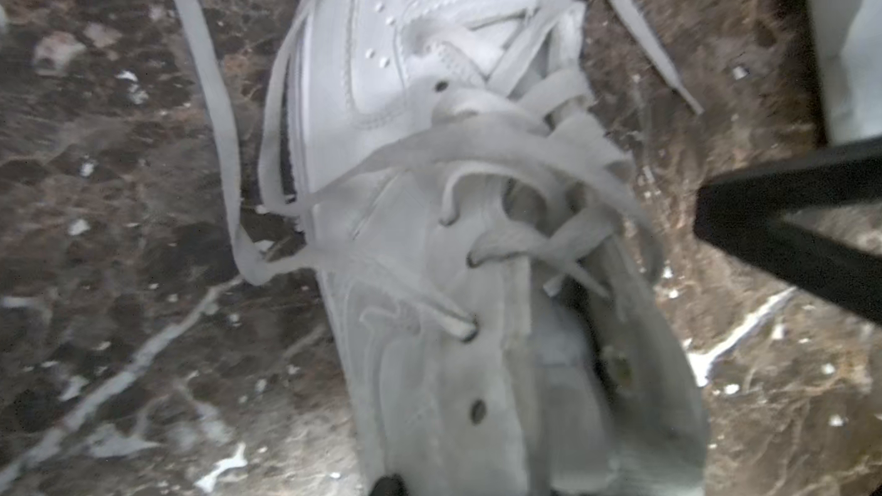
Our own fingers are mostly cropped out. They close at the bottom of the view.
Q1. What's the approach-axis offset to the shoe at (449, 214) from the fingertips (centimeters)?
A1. 2 centimeters.

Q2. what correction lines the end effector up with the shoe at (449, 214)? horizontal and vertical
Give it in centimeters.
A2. Left by 0 centimeters and up by 5 centimeters.

